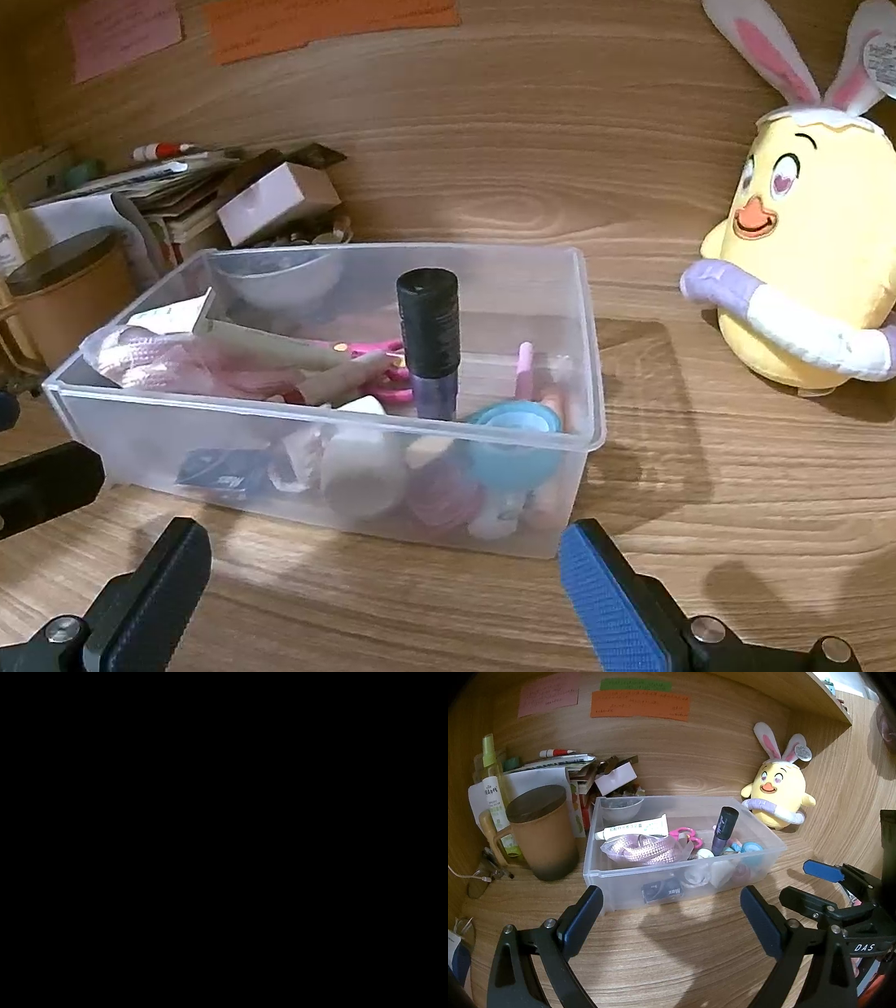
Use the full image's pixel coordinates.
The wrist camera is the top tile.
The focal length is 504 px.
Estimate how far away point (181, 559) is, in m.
0.10
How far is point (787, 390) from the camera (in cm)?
24.5
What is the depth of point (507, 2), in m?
0.27
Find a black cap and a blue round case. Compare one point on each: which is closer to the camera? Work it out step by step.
Black cap: at (430, 343), depth ≈ 21.1 cm
Blue round case: at (506, 437), depth ≈ 15.5 cm
Compare the depths: 15.5 < 21.1
Closer to the camera: blue round case
